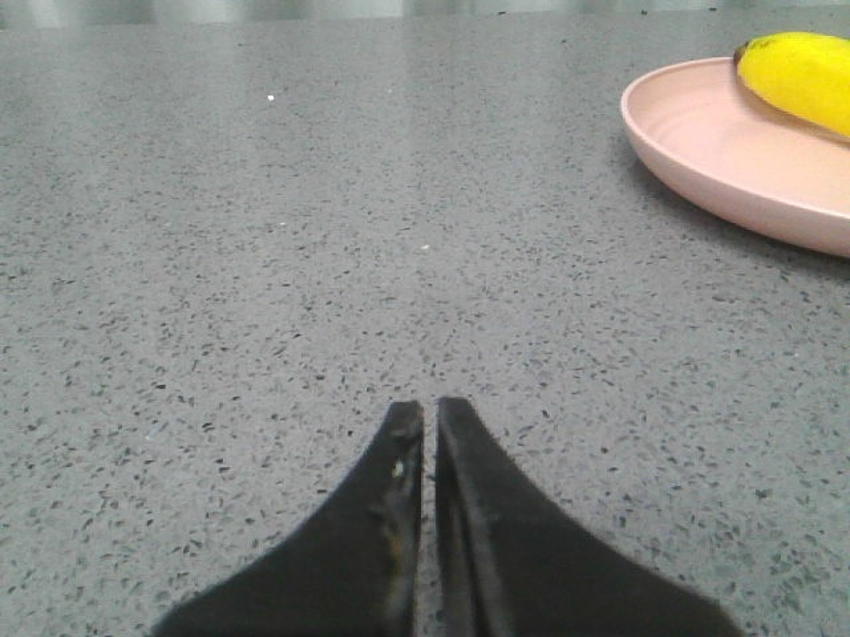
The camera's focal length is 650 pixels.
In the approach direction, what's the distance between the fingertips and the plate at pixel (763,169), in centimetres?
20.4
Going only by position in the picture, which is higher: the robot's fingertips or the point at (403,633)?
the robot's fingertips
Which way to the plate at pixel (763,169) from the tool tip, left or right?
right
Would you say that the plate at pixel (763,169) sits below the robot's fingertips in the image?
no
